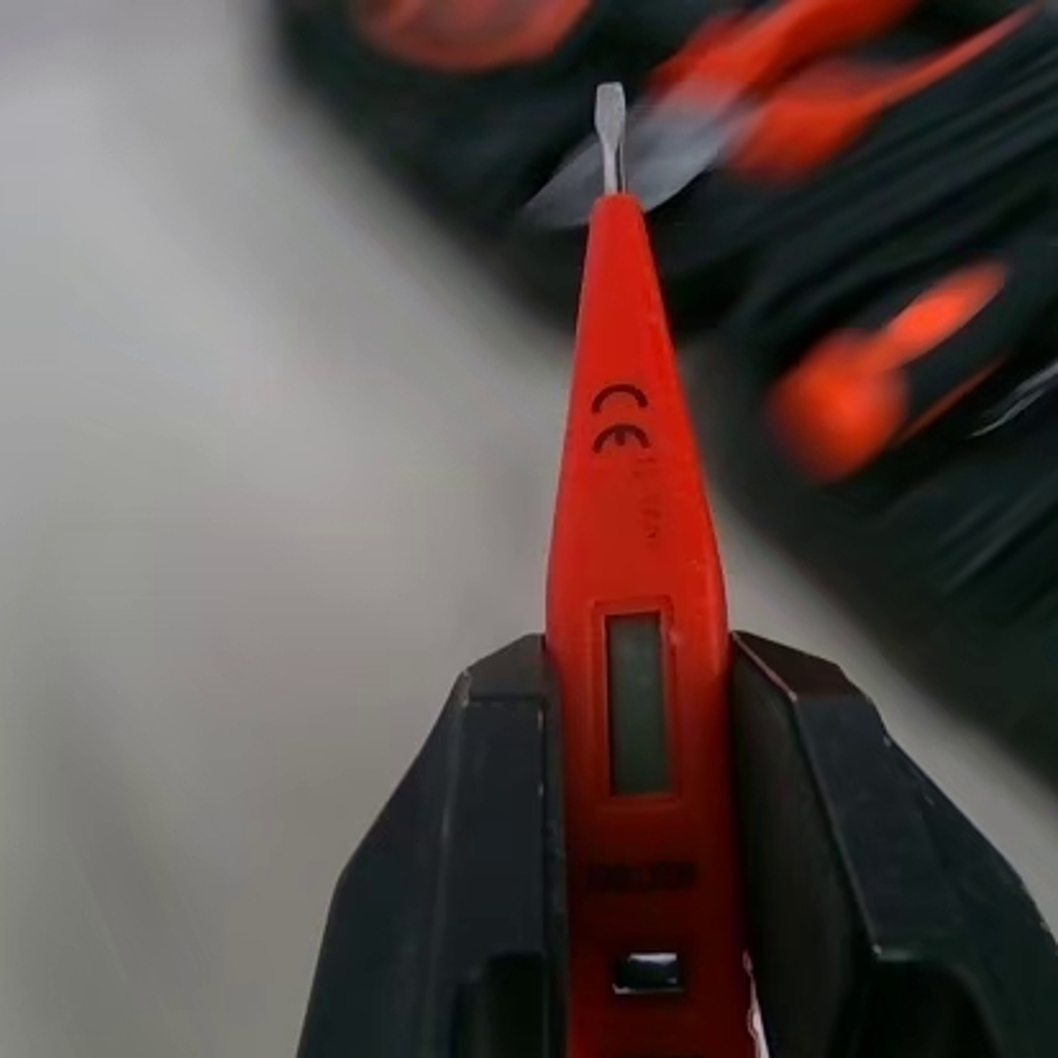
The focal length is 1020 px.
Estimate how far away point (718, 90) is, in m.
0.207
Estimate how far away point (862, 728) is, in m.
0.075
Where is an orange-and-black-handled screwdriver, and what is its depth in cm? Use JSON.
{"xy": [659, 1036], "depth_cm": 8.2}
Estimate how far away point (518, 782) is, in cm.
7.1
